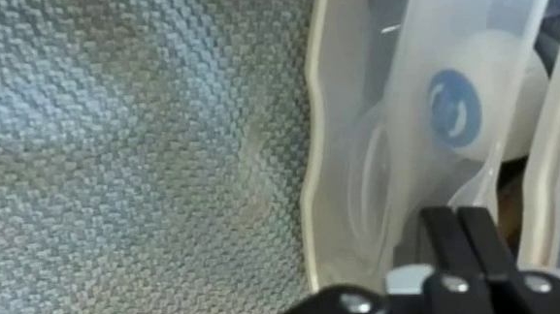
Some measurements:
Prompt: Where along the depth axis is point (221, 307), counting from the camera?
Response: Estimated at 0.275 m.

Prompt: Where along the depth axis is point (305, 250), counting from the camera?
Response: Estimated at 0.283 m.

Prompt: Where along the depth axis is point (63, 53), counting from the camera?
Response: Estimated at 0.213 m.

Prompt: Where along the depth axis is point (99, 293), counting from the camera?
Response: Estimated at 0.245 m.

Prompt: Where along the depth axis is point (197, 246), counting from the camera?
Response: Estimated at 0.259 m.

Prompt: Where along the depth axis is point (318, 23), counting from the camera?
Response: Estimated at 0.250 m.

